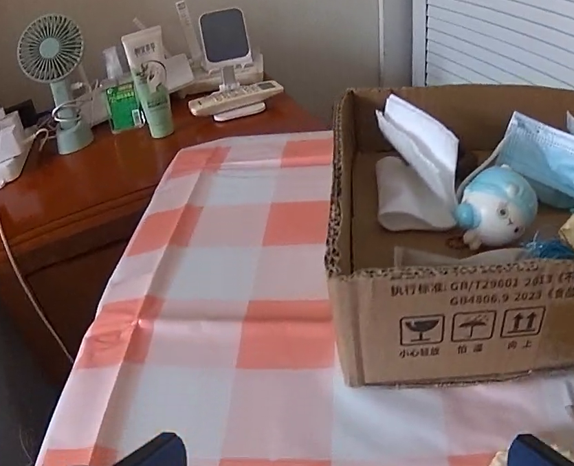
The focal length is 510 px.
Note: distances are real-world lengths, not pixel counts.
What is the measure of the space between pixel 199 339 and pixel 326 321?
3.05 inches

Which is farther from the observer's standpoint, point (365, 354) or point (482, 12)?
point (482, 12)

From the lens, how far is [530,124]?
0.346m

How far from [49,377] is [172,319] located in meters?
0.470

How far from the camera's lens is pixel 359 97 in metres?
0.416

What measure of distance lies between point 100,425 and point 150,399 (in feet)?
0.107

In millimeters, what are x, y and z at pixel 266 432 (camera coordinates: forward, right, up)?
(245, -12, -100)

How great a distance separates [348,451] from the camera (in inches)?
9.04

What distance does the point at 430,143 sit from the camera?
31.3cm

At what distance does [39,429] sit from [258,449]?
0.497m

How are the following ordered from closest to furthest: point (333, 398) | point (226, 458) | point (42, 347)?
1. point (226, 458)
2. point (333, 398)
3. point (42, 347)

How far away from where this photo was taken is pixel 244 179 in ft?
1.497

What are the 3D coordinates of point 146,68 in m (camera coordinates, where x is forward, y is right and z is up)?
(0.657, -0.193, 0.227)

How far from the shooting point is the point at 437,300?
0.215 m

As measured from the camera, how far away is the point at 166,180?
0.486 m

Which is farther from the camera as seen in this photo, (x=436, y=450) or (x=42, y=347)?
(x=42, y=347)

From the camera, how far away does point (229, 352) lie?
0.290 metres

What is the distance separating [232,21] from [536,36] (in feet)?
1.481

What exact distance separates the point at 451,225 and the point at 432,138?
0.058 m

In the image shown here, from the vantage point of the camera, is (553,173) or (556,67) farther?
(556,67)

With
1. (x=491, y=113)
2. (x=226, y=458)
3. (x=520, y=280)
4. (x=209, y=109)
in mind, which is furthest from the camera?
(x=209, y=109)

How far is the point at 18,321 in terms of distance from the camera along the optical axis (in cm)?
60.6

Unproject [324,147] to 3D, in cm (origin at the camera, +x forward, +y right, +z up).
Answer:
(48.9, 3.4, 8.3)
